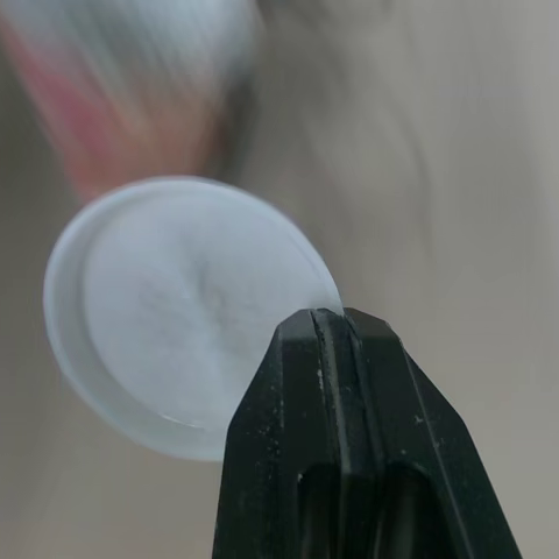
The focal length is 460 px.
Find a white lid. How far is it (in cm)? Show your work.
Position in the image: (175, 276)
Opposite edges: (91, 406), (260, 201)
Size in pixels = sqrt((260 - 91)**2 + (406 - 201)**2) = 266 px
True size ~ 6.6 cm
Distance = focal length * true size / size in pixels = 460 * 6.6 / 266 = 11.4 cm
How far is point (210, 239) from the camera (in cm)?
11.0
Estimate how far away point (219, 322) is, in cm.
11.3
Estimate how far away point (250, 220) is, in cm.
10.8
